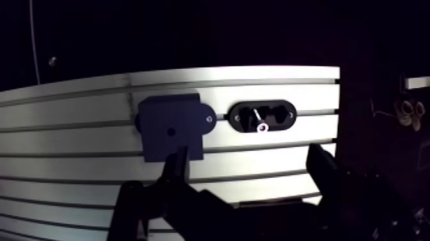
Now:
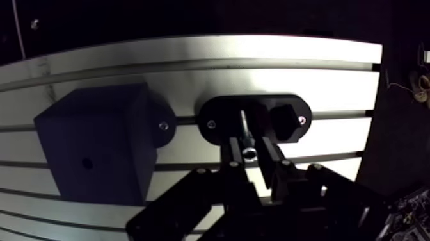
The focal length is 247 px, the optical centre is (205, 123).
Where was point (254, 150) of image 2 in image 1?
[265, 125]
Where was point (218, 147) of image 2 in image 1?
[241, 135]
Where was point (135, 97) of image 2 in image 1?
[198, 97]
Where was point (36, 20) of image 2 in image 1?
[54, 58]
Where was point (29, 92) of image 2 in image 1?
[110, 97]
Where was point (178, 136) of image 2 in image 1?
[216, 128]
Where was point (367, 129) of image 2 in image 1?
[336, 122]
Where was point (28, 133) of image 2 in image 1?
[101, 128]
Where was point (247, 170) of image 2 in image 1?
[259, 151]
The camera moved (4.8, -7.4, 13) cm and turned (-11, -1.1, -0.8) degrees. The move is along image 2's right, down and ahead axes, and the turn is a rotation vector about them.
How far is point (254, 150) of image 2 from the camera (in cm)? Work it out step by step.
Match in image 1: (265, 125)
Lens distortion: small
Corrected for the turn = (265, 125) rotated by (11, 1.1, 0.8) degrees = (271, 78)
Shift in y = 78 - 150 = -72 px
Pixels from centre = 78 - 123 = -45 px
Depth = (focal length * move down - pixels from centre * move ahead) / shift = (247 * (-7.4) - (-45) * 13) / (-72) = (-1827.8 - (-585)) / (-72) = -1242.8 / (-72) = 17.3 cm
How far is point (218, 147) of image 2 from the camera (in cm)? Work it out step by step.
Match in image 1: (241, 135)
Lens distortion: small
Corrected for the turn = (241, 135) rotated by (11, 1.1, 0.8) degrees = (246, 88)
Shift in y = 88 - 147 = -59 px
Pixels from centre = 88 - 123 = -35 px
Depth = (focal length * move down - pixels from centre * move ahead) / shift = (247 * (-7.4) - (-35) * 13) / (-59) = (-1827.8 - (-455)) / (-59) = -1372.8 / (-59) = 23.3 cm
